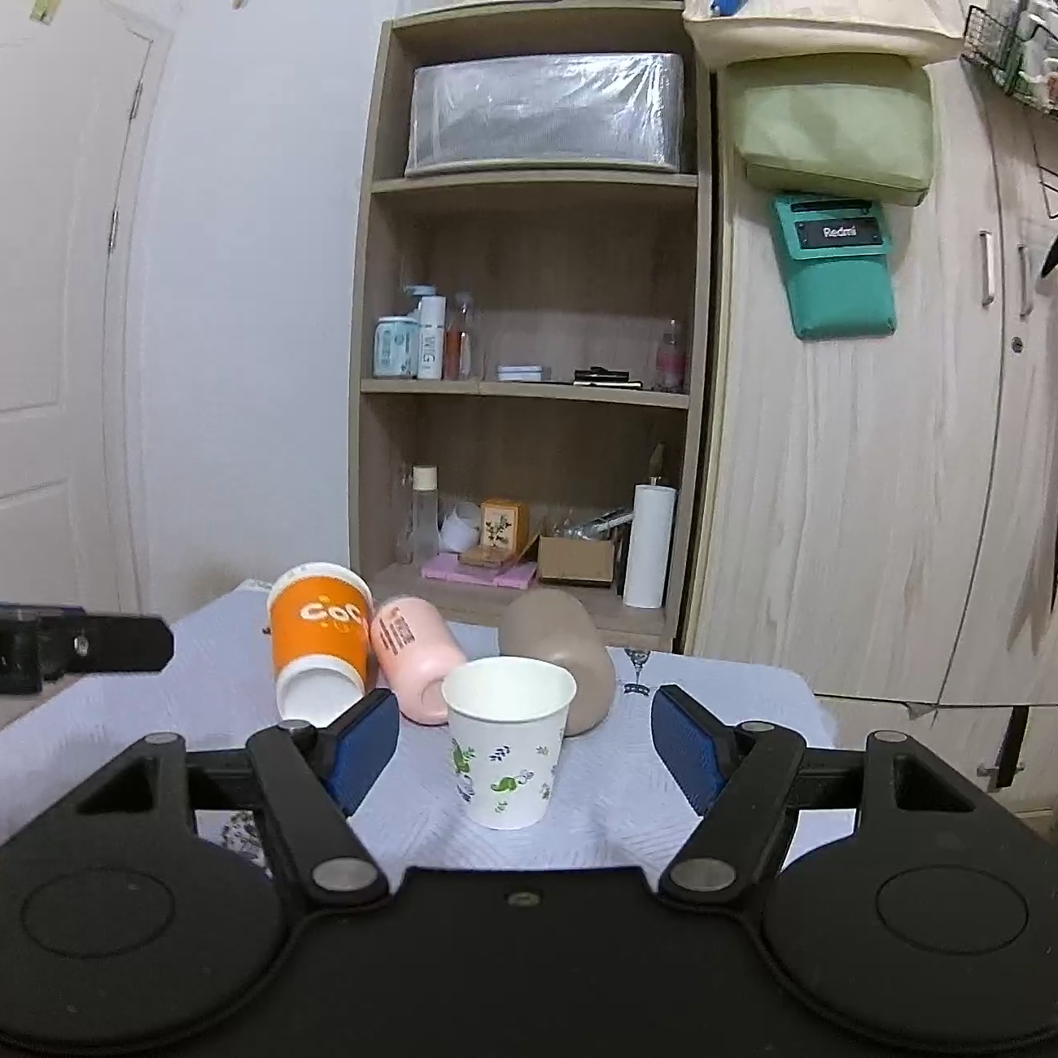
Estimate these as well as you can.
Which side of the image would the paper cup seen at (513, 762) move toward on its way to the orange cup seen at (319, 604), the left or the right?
left

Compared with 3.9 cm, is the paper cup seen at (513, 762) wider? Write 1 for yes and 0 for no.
1

